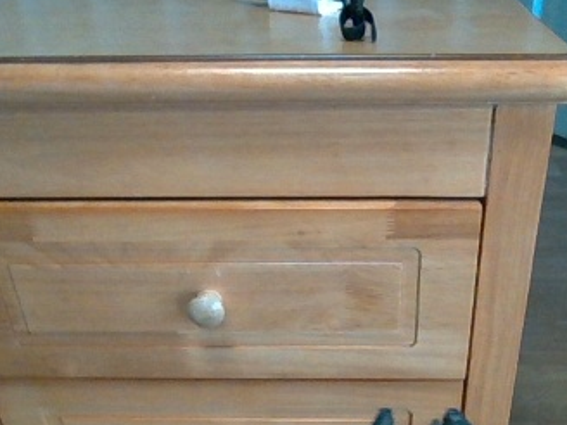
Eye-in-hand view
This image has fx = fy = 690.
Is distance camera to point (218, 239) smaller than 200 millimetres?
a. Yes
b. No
b

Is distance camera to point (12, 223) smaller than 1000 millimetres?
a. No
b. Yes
b

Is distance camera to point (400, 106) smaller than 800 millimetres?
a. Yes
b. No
a

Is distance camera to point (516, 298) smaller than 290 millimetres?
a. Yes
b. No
b

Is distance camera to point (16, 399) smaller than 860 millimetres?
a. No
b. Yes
b

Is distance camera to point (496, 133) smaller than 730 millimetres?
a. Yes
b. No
a

